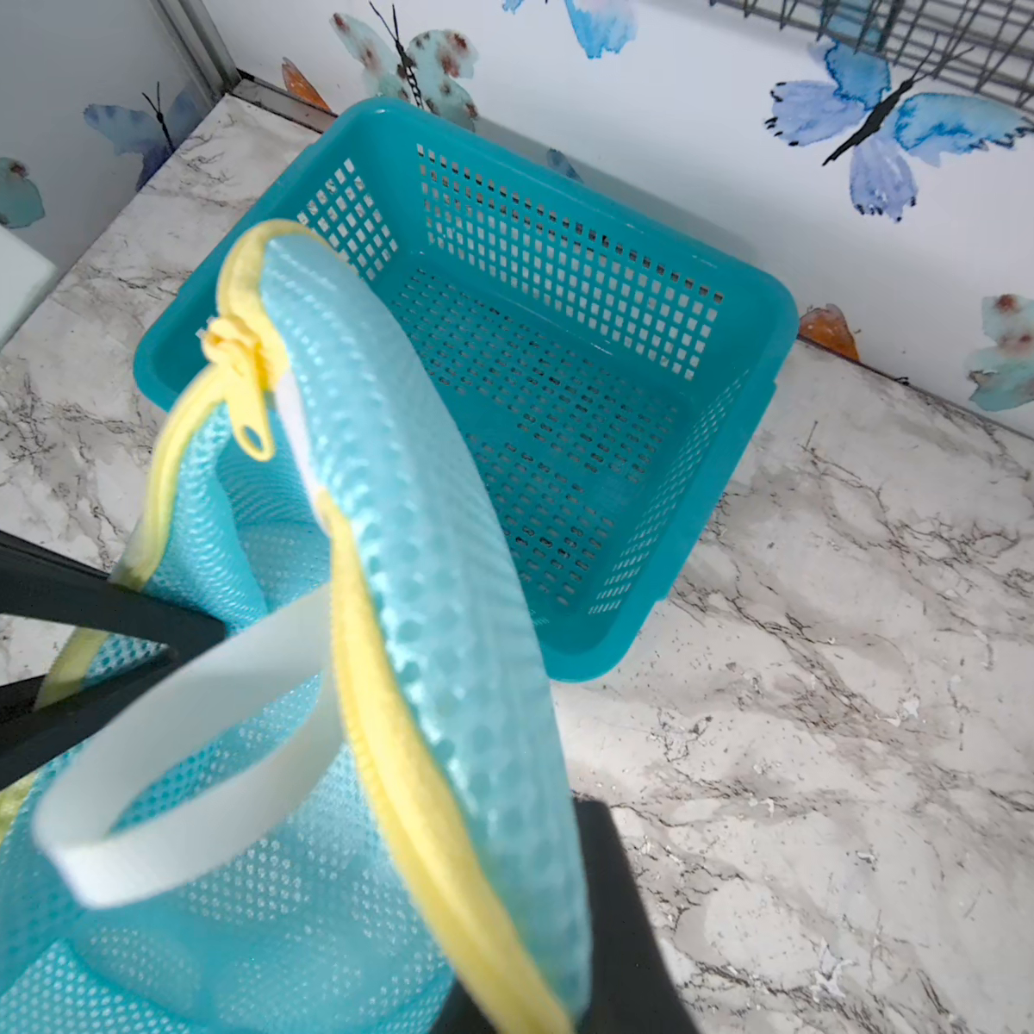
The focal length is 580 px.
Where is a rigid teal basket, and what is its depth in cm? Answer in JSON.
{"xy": [604, 342], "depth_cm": 45.6}
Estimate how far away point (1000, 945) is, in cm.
33.5
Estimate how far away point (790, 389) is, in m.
0.450
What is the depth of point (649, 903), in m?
0.349
